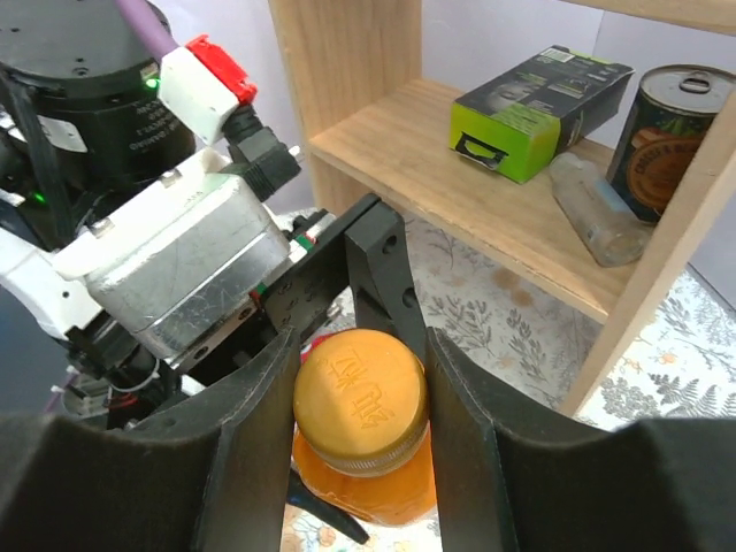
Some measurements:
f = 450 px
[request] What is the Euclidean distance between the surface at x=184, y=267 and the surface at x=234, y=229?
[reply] Around 15 mm.
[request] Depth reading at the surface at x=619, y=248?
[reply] The camera is 353 mm from the surface at x=619, y=248.
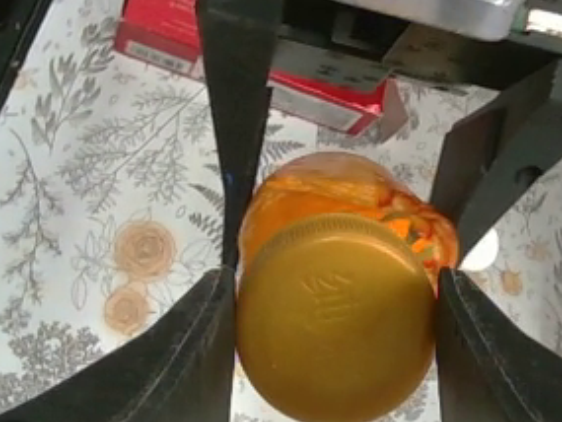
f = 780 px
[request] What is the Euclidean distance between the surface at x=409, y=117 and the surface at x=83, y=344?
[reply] Around 295 mm.
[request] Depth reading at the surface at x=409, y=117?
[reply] The camera is 604 mm from the surface at x=409, y=117.
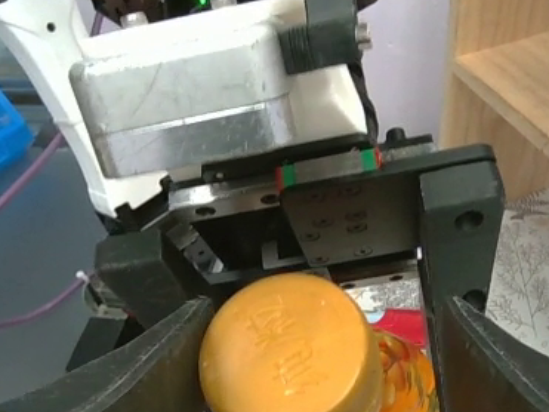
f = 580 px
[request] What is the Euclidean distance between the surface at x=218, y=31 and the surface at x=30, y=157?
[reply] Around 826 mm.
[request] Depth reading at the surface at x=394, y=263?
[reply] The camera is 221 mm from the surface at x=394, y=263.
